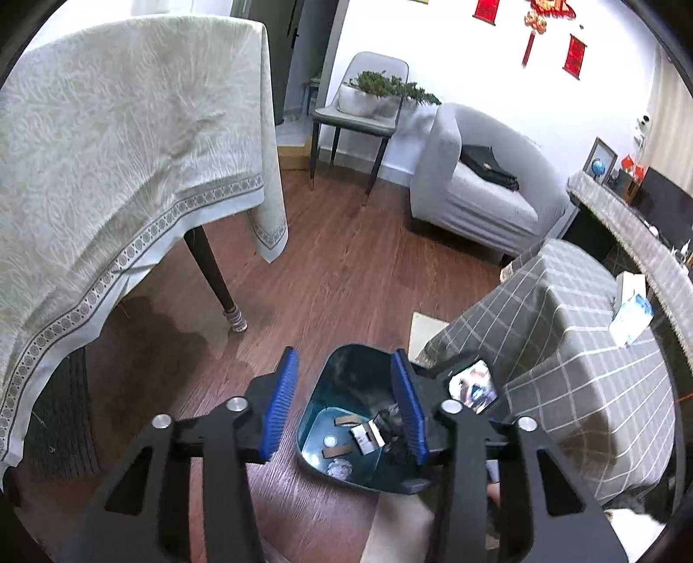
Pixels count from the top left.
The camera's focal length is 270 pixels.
From where this photo was taken, how far away is the brown wooden floor at (347, 269)? Roughly is fine. Don't use digits.
ninety-nine centimetres
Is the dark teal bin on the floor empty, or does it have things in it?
It has a few things in it.
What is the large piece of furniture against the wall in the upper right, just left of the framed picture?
It is a grey armchair.
Need depth of the crumpled white ball at (340, 469) from the camera. Roughly is fine. Don't use digits.
fifty-one centimetres
Is the camera more than 240 centimetres away from the grey armchair at (481, 195)?
no
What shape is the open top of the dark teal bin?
It is a rectangle with rounded corners.
